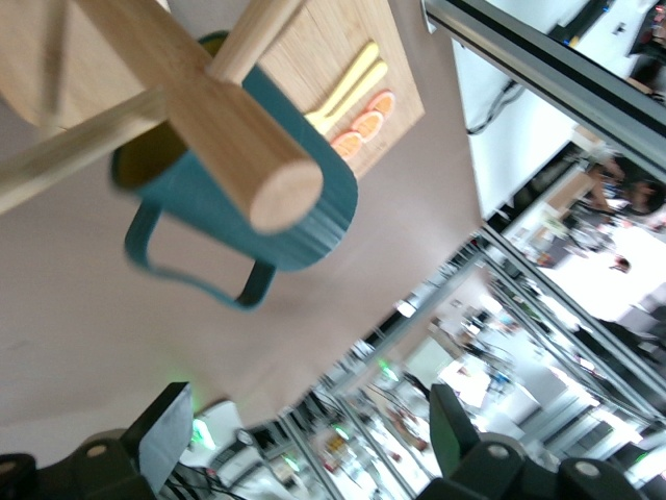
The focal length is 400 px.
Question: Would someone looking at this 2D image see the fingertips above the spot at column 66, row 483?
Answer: yes

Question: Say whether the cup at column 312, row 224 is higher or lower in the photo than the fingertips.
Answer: higher

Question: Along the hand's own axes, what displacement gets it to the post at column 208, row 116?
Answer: 2.5 cm to the left, then 10.4 cm up, then 4.5 cm back

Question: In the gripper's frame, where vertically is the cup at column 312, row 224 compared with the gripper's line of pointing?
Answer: 7.4 cm up

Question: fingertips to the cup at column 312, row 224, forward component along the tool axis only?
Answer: 3.1 cm

